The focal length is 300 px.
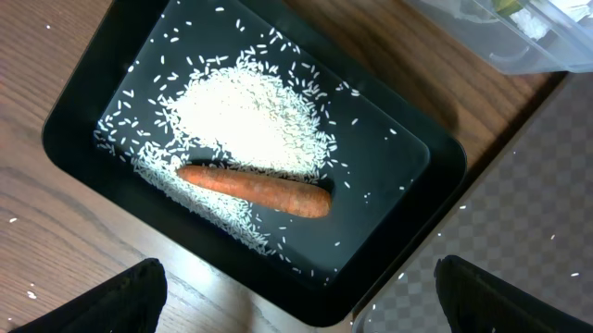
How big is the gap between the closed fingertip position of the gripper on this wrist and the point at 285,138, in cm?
16.8

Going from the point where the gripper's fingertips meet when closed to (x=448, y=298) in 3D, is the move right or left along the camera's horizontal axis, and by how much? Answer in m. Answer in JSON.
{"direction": "right", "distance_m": 0.043}

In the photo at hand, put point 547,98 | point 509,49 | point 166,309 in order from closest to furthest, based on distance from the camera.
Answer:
point 509,49 → point 547,98 → point 166,309

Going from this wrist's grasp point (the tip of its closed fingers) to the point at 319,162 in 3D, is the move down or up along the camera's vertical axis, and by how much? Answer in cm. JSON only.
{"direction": "up", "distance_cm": 3.8}

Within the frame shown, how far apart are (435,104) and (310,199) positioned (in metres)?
0.132

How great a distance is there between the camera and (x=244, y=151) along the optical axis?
254 millimetres

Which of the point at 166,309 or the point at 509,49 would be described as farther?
the point at 166,309

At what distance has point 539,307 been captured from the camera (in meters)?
0.063

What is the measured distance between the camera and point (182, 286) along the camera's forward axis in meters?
0.282

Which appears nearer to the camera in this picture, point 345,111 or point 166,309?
point 345,111

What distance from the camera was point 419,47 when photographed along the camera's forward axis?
9.57 inches

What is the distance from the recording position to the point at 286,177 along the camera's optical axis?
0.848 feet

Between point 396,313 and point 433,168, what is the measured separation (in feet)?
0.473

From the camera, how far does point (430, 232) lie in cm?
27.0

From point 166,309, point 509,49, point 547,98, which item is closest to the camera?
point 509,49

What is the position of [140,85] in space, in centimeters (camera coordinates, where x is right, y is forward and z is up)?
(-12.9, 24.4, 6.6)

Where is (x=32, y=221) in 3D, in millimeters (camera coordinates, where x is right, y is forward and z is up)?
(-240, 269, -49)

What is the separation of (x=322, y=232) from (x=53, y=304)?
268mm

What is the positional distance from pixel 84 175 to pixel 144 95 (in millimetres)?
76

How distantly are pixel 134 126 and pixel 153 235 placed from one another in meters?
0.099

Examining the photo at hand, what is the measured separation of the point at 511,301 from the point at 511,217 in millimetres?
251

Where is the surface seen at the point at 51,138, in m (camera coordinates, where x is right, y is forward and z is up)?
(-0.178, 0.214, 0.021)

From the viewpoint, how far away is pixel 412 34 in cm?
24.1

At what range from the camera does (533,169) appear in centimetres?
26.0

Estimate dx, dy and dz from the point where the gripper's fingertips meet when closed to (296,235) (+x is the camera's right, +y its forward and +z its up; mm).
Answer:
(-2, 175, -28)

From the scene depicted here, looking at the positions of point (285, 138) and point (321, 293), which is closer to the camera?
point (285, 138)

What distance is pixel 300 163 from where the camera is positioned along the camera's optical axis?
25.7cm
